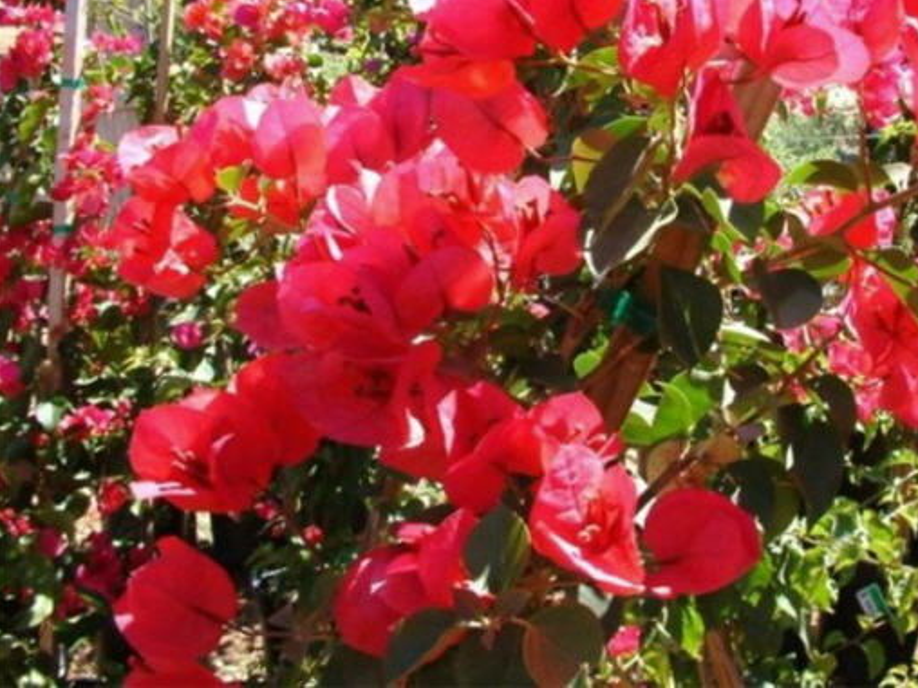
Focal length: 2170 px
How far does the camera sit from the green leaf @ (812, 457)?

98.4 centimeters or so.

the depth at the thorny stem @ (868, 212)?

Around 95.6 centimeters.

Let me know the depth of the spot at pixel (808, 250).

Roughly 97.4 centimeters from the viewpoint.

The spot at pixel (613, 183) to the thorny stem @ (868, 212), how far?

About 11.7 centimeters.

I want to know how far the spot at pixel (698, 526) is from the camera.

About 91.1 centimeters from the camera.

